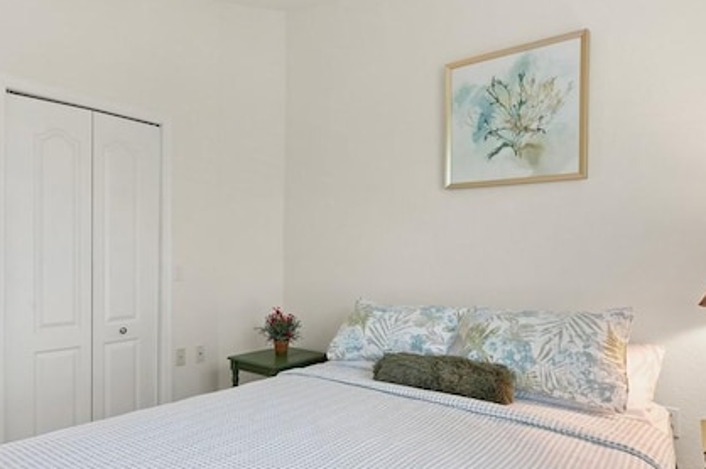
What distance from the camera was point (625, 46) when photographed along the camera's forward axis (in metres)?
2.61

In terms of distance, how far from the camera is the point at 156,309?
308cm

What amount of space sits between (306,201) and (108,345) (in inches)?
62.9

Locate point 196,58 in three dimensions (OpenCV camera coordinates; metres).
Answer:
(-1.03, -1.14, 3.38)

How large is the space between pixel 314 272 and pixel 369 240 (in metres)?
0.49

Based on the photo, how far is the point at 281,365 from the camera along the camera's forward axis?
292 cm

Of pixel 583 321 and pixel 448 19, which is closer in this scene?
pixel 583 321

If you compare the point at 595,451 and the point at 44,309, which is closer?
the point at 595,451

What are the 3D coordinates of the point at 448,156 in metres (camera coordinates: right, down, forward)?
(0.52, -0.43, 3.02)

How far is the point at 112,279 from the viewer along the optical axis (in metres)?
2.84

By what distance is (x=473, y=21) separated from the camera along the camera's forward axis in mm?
3038

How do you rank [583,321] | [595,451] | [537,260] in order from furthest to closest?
1. [537,260]
2. [583,321]
3. [595,451]

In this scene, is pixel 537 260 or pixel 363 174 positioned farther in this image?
pixel 363 174

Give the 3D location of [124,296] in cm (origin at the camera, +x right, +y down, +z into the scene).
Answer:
(-135, 36, 290)

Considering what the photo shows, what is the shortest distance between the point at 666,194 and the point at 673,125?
30cm

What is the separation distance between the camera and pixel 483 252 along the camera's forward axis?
2.91 m

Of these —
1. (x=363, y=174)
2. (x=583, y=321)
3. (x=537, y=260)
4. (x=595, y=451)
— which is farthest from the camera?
(x=363, y=174)

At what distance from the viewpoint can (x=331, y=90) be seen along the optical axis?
11.6 ft

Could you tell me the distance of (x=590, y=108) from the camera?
267 centimetres

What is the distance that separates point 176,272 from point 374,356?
139 cm

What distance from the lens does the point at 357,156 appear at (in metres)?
3.41

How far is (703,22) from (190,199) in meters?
2.74

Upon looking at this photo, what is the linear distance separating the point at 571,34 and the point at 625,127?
0.53 meters
